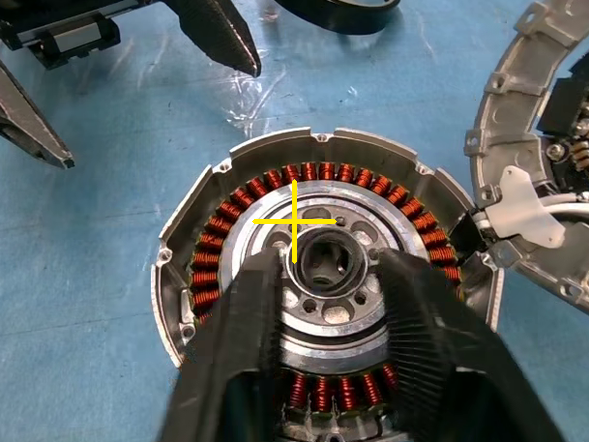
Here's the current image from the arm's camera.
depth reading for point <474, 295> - 0.11 meters
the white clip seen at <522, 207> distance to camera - 0.10 meters
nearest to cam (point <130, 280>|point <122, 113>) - point <130, 280>
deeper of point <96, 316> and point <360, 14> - point <360, 14>
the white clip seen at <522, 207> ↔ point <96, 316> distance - 0.14 meters
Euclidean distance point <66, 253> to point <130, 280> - 0.03 meters
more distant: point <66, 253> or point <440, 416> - point <66, 253>
